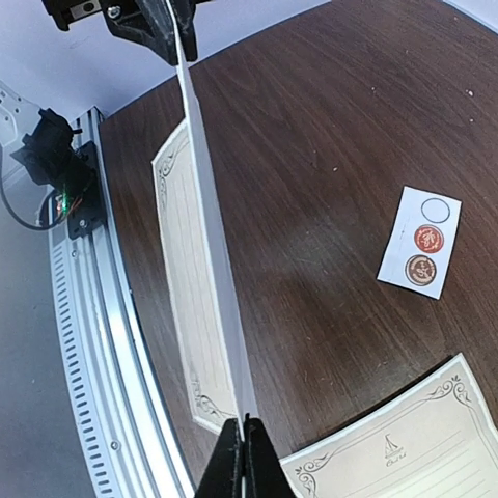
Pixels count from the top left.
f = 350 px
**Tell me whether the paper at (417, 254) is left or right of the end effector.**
Right for the paper at (417, 254).

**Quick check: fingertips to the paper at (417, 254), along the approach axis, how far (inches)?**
9.1 in forward.

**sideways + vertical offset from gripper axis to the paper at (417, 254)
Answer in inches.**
Move 7.0 in right and 2.0 in down.

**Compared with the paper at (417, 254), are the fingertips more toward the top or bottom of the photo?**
The fingertips are closer to the bottom edge than the paper at (417, 254).

